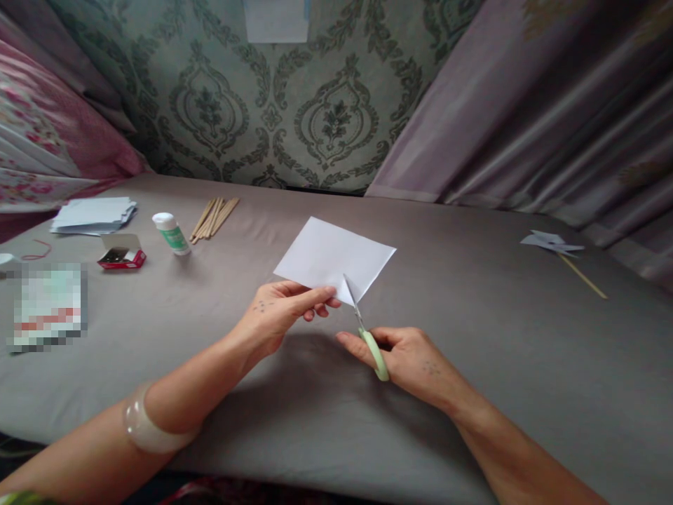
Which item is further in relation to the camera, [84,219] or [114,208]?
[114,208]

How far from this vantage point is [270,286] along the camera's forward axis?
0.777ft

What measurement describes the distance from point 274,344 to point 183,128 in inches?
32.99

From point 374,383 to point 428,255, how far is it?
34.1 centimetres

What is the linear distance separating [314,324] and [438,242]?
398mm

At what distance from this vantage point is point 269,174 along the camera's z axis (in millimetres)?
750

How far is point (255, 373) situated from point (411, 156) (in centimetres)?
68.1

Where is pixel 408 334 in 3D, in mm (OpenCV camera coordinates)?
(68, 110, 241)

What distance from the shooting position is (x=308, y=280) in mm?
254

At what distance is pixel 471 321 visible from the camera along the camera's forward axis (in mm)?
380

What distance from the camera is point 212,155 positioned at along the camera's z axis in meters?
0.683

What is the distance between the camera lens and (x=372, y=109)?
2.017ft

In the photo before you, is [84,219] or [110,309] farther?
[84,219]

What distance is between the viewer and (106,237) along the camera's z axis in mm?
306

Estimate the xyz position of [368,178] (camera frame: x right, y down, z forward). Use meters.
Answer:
(0.093, -0.314, 0.772)

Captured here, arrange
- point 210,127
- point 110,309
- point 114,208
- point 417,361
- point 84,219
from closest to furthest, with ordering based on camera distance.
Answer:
point 417,361 < point 110,309 < point 84,219 < point 114,208 < point 210,127

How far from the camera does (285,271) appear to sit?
25.0cm

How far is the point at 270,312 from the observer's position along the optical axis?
200 millimetres

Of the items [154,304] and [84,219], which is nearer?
[154,304]

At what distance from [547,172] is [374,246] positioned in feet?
2.380

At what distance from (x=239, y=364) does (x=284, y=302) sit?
84mm

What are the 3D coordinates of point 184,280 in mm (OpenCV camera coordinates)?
(-243, 60, 315)

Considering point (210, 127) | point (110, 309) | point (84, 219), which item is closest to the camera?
point (110, 309)
